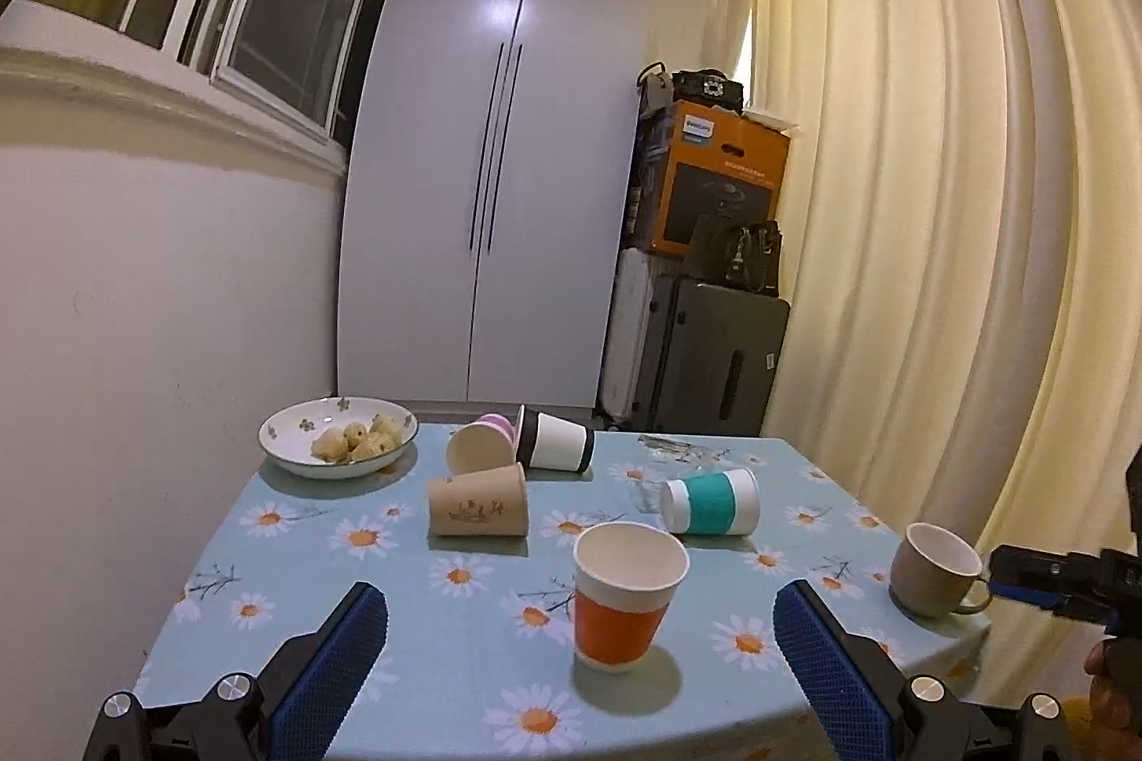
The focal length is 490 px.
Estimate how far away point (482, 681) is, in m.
0.295
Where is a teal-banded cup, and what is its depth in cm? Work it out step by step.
Position in the image: (714, 503)
Edge pixels: (660, 502), (759, 502)
Apparent size = 759 - 660 = 99 px
Real size ≈ 10.2 cm
Depth = focal length · real size / apparent size = 490 · 10.2 / 99 = 50.5 cm
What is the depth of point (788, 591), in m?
0.102
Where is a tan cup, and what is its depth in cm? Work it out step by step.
Position in the image: (487, 503)
Edge pixels: (429, 506), (526, 499)
Apparent size = √((526 - 429)² + (506 - 499)²) = 97 px
Real size ≈ 8.7 cm
Depth = focal length · real size / apparent size = 490 · 8.7 / 97 = 43.9 cm
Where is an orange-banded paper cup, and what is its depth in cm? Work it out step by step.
Position in the image: (631, 566)
Edge pixels: (576, 596), (672, 597)
Apparent size = √((672 - 576)² + (597 - 596)²) = 96 px
Real size ≈ 6.0 cm
Depth = focal length · real size / apparent size = 490 · 6.0 / 96 = 30.6 cm
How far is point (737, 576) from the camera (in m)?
0.441
